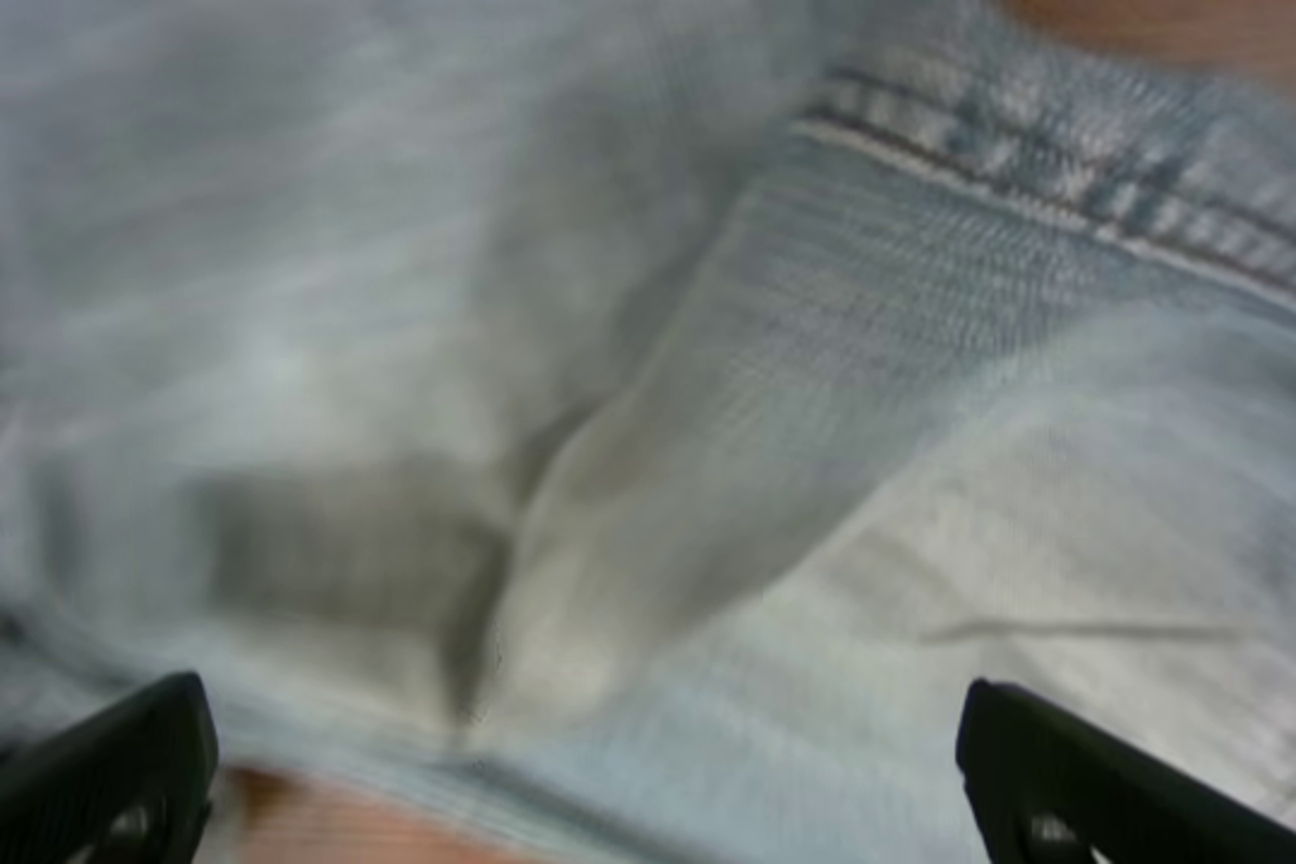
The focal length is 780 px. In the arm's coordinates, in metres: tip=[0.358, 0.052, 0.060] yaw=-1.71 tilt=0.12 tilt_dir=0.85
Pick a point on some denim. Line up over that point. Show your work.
Denim: at (601, 385)
Where the gripper would land: (638, 470)
Gap right in the picture ≈ -0.009 m
Gap up in the picture ≈ 0.018 m
Picture right, in the arm's axes = (cos(yaw), sin(yaw)) = (cos(-1.71), sin(-1.71)) = (-0.139, -0.990)
Picture up, in the arm's axes = (-sin(yaw), cos(yaw)) = (0.990, -0.139)
Move = gap right * picture right + gap up * picture up = -0.009 * (-0.139, -0.990) + 0.018 * (0.990, -0.139) = (0.019, 0.006) m
Target = tip + move = (0.358, 0.052) + (0.019, 0.006) = (0.377, 0.058) m
Distance to move = sqrt(0.019^2 + 0.006^2) = 0.01992 m
Lined up to begin with (within 0.02 m)? 0.01992 < 0.02, so yes
